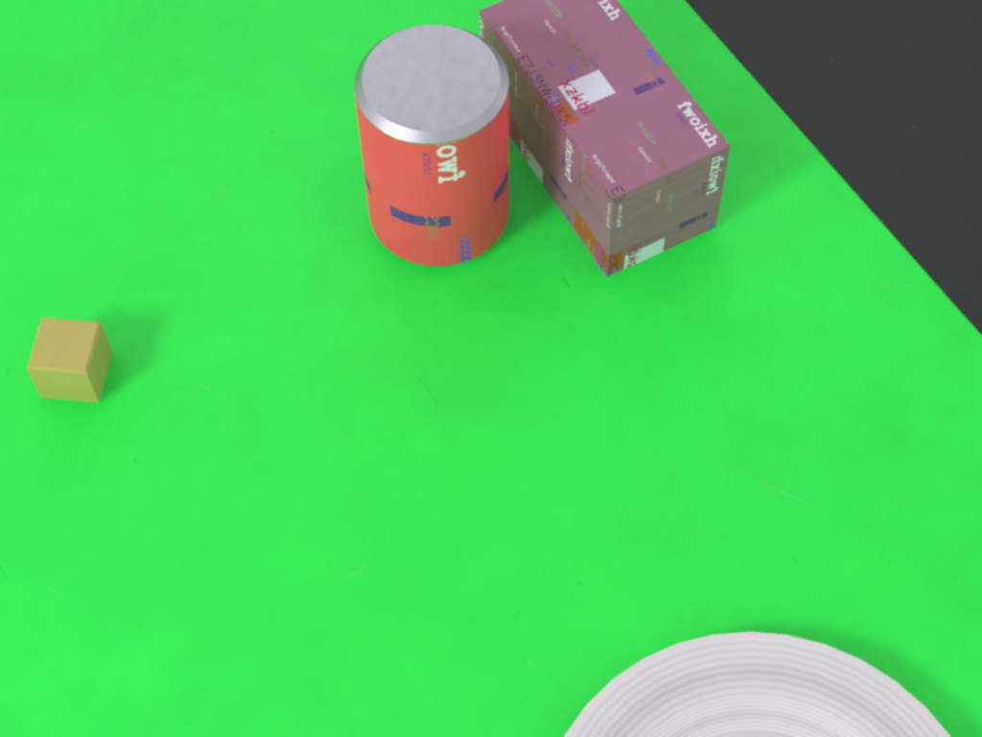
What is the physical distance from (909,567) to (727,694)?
0.11m

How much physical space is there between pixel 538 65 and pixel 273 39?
0.18 metres

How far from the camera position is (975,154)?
1967 mm

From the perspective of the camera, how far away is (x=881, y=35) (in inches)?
81.15

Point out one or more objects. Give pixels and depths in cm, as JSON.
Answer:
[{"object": "can", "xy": [434, 143], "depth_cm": 78.8}, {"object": "box", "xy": [607, 127], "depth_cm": 83.8}]

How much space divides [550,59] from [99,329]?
264mm

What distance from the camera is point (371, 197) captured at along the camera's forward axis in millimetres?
856

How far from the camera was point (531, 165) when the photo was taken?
0.91 m

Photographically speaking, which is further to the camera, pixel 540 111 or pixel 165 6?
pixel 165 6

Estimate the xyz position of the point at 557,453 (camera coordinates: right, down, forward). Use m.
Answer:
(0.032, 0.041, 0.823)

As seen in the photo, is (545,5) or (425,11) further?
(425,11)

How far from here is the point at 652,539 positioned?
799 mm

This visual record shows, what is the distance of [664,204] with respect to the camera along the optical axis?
84.5 cm

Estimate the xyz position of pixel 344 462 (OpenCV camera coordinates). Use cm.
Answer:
(-7.1, 4.6, 82.2)

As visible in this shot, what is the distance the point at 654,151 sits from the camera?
2.722 feet

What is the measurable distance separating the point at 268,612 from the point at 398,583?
0.202ft

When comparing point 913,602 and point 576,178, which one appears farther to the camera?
point 576,178

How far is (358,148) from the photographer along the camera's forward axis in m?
0.92
